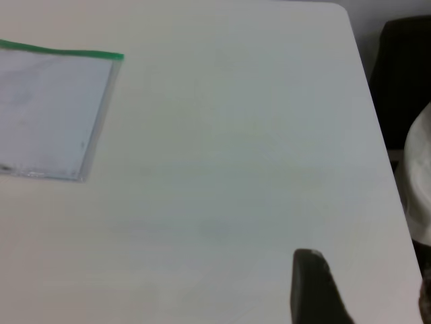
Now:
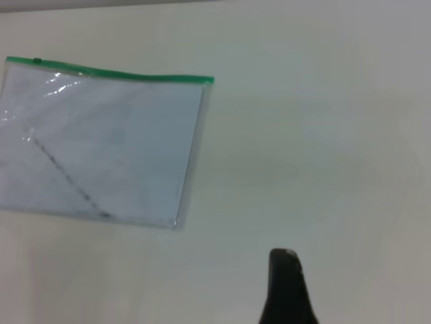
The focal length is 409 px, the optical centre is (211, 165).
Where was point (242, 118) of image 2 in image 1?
[148, 89]
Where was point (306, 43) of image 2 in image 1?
[208, 34]
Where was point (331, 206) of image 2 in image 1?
[224, 162]
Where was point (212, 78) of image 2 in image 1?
[122, 55]
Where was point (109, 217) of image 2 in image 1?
[10, 170]
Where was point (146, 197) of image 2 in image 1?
[50, 153]
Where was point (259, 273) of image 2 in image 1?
[157, 216]
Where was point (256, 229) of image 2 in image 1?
[156, 180]
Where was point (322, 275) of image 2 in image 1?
[214, 216]
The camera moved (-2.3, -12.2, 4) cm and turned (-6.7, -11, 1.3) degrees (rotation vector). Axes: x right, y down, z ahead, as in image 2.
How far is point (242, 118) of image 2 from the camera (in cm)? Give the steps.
Match in image 1: (148, 89)
Lens distortion: small
Corrected for the turn = (148, 89) rotated by (6.7, 11, -1.3) degrees = (224, 40)
Shift in y = 40 − 118 = -78 px
Pixels from centre = 40 − 165 = -125 px
Depth = (focal length × move down − pixels from centre × move ahead) ÷ shift = (409 × (-12.2) − (-125) × 4) ÷ (-78) = (-4989.8 − (-500)) ÷ (-78) = -4489.8 ÷ (-78) = 57.6 cm
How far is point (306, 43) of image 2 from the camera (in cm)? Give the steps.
Match in image 1: (208, 34)
Lens distortion: small
Corrected for the turn = (208, 34) rotated by (6.7, 11, -1.3) degrees = (285, -25)
Shift in y = -25 − 43 = -68 px
Pixels from centre = -25 − 165 = -190 px
Depth = (focal length × move down − pixels from centre × move ahead) ÷ shift = (409 × (-12.2) − (-190) × 4) ÷ (-68) = (-4989.8 − (-760)) ÷ (-68) = -4229.8 ÷ (-68) = 62.2 cm
